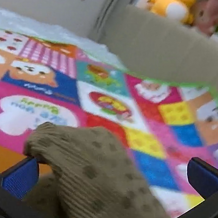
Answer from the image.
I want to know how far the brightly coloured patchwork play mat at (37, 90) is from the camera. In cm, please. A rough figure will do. Approximately 50 cm
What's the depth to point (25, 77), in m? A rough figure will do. Approximately 0.54 m
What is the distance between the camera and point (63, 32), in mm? Approximately 1184 mm
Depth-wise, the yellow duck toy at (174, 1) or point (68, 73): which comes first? Point (68, 73)
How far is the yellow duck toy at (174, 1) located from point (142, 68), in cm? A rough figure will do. Approximately 59 cm
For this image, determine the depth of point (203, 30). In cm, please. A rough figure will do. Approximately 141 cm
